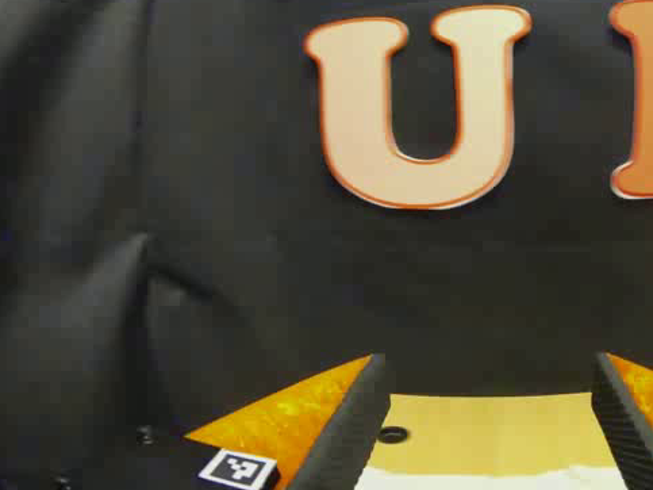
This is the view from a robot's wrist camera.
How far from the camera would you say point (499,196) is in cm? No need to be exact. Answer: 61 centimeters
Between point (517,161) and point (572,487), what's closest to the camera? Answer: Point (572,487)
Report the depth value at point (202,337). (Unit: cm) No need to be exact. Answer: 77 centimeters
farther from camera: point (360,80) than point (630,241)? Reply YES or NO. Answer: YES
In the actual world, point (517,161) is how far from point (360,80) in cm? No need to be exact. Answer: 30 centimeters
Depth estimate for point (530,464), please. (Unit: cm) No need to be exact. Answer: 45 centimeters
